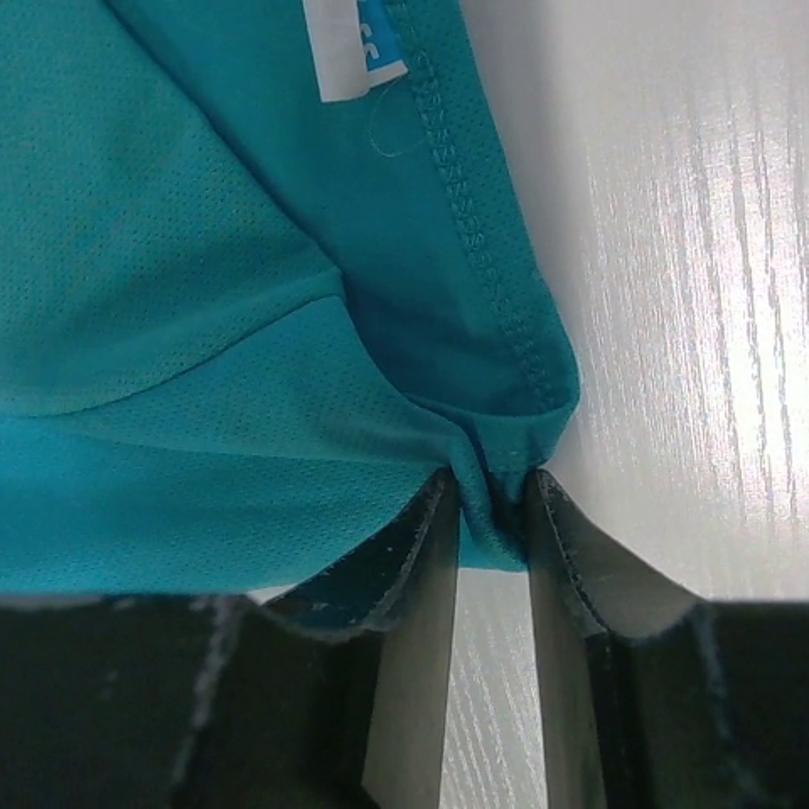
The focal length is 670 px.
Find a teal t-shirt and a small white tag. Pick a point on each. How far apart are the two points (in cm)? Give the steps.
Teal t-shirt: at (169, 253), depth ≈ 13.8 cm
Small white tag: at (351, 48), depth ≈ 11.2 cm
Difference in the image plane ≈ 5.2 cm
Depth difference = 13.8 − 11.2 = 2.6 cm
Straight-line distance = √(difference in the image plane² + depth difference²) = √(5.2² + 2.6²) = 5.8 cm
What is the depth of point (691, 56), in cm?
12.4
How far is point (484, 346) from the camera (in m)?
0.146
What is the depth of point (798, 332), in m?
0.140
